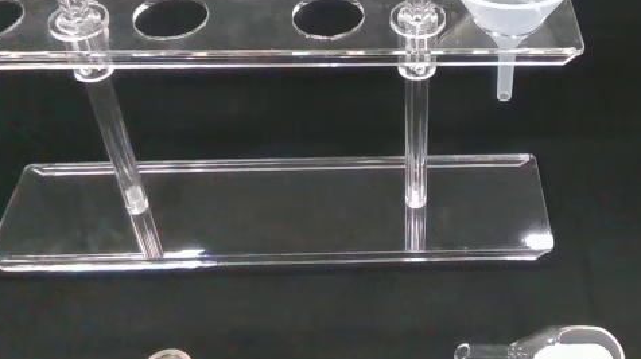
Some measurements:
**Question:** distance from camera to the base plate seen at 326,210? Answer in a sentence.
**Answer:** The camera sees the base plate seen at 326,210 at a depth of 62.8 centimetres.

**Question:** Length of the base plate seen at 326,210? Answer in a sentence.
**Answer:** A ruler laid along the base plate seen at 326,210 would read about 40.6 centimetres.

